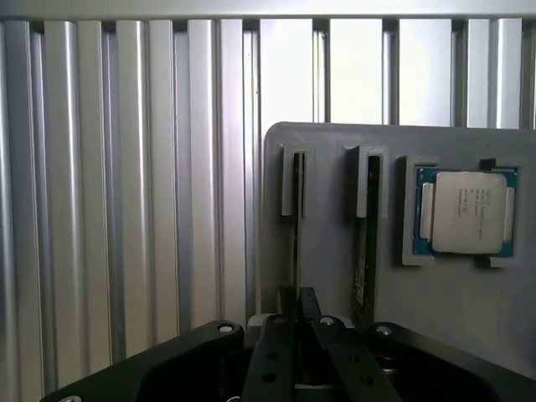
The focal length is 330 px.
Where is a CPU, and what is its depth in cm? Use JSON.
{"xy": [466, 212], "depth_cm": 16.8}
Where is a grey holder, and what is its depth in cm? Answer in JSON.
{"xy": [335, 142], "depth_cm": 18.1}
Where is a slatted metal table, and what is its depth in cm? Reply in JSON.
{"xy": [126, 167], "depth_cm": 18.8}
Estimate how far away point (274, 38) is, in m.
0.186
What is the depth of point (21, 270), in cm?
18.9
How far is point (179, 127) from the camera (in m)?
0.189
